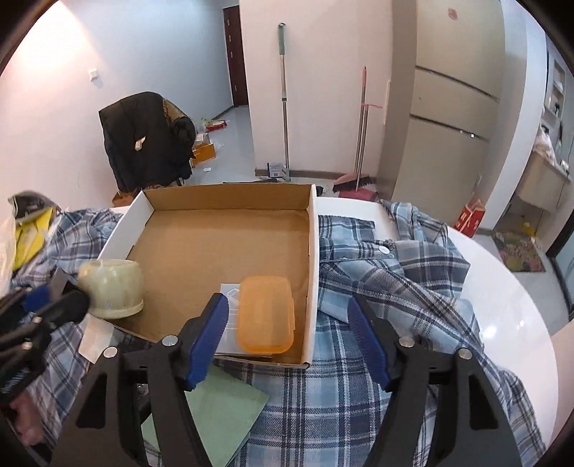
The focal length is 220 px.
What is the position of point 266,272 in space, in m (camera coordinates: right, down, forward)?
(-0.019, 0.032, 0.214)

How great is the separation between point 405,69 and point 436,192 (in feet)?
2.291

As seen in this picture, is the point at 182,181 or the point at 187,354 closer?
the point at 187,354

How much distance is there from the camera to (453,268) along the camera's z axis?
17.1 centimetres

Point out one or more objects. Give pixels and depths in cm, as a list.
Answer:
- orange case (266,314): 15.0 cm
- cream jar (111,289): 13.9 cm

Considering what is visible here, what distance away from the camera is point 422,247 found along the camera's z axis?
196 millimetres

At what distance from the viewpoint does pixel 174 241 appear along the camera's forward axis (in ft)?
0.809

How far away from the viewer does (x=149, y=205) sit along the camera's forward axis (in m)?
0.271

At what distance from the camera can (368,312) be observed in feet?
0.309

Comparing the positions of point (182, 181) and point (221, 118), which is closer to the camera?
point (182, 181)

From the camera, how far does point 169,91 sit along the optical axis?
1.877m

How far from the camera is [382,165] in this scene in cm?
132.2

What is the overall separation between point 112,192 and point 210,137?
1478 millimetres

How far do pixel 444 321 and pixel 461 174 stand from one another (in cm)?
120.3

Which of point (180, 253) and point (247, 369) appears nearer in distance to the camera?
point (247, 369)

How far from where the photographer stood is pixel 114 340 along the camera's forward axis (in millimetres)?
150

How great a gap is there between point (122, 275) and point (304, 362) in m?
0.163

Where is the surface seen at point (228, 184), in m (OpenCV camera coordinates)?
(-0.067, -0.064, 0.245)
